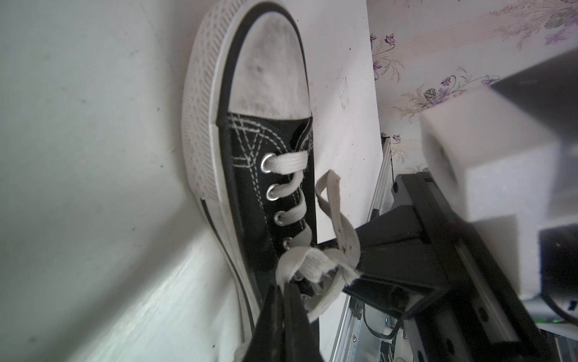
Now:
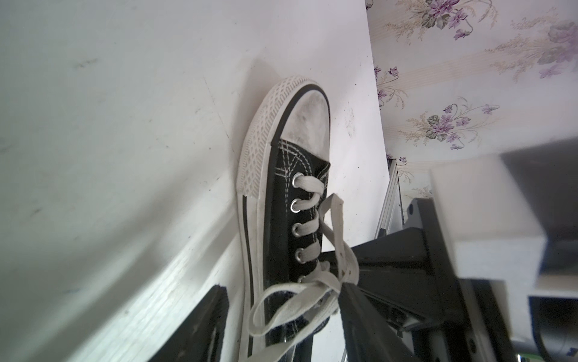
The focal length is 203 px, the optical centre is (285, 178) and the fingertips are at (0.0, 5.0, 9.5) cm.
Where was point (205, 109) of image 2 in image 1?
[146, 51]
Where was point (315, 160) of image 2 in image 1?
[289, 127]
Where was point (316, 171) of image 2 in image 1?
[292, 140]
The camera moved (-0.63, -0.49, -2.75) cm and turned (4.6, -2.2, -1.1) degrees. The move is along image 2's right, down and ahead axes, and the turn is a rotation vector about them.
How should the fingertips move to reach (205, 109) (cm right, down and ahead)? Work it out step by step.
Match in image 1: (146, 51)
Lens distortion: small
Corrected for the turn = (146, 51) rotated by (-4.6, 2.2, 1.1) degrees = (165, 73)
Parallax in x = 165 - 205 = -40 px
Pixels from centre = 165 - 285 = -120 px
Depth = (focal length * move right - pixels from centre * move ahead) / parallax = (203 * (-0.63) - (-120) * (-2.75)) / (-40) = (-127.89 - 330) / (-40) = -457.89 / (-40) = 11.4 cm
Right of the camera ~ -4.5 cm
Down from the camera ~ -3.6 cm
From the fingertips = (right, down, depth) - fingertips = (-4.5, -3.6, 11.4) - (0.0, 5.0, 9.5) = (-4.5, -8.6, 1.9) cm
Would the fingertips close on that exact spot? no
